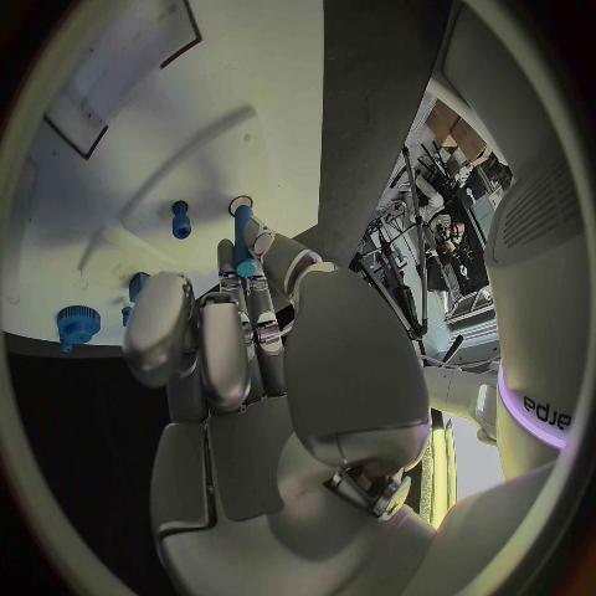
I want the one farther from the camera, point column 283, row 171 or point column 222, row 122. point column 283, row 171
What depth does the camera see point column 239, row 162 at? about 0.103 metres
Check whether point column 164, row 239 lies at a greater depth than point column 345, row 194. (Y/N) N
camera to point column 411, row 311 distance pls about 0.557 metres
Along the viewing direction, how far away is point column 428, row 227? about 1.753 metres
